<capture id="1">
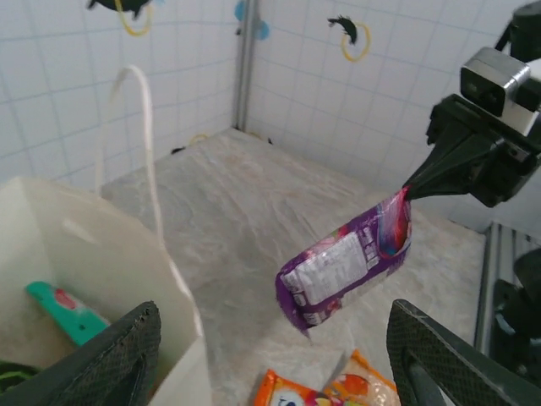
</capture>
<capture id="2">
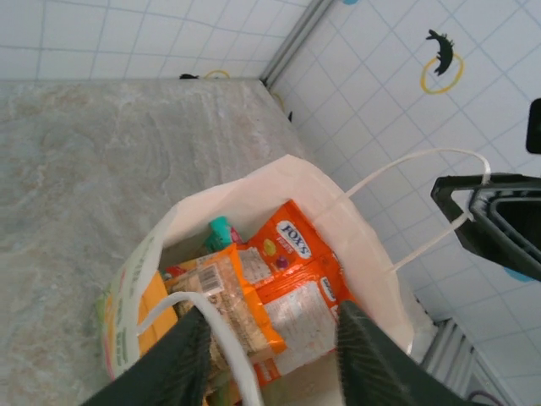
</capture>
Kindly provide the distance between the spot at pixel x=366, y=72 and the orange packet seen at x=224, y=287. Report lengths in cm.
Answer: 63cm.
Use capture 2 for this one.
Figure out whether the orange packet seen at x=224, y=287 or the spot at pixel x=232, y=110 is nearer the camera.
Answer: The orange packet seen at x=224, y=287.
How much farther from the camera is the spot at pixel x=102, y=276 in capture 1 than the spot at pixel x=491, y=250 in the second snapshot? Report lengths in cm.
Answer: 4cm.
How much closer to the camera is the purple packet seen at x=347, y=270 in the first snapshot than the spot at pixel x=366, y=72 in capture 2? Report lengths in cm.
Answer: 42cm.
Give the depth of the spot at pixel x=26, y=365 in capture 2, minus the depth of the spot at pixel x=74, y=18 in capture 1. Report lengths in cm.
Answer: -21cm.
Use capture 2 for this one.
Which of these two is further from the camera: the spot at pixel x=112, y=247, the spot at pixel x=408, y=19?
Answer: The spot at pixel x=408, y=19.
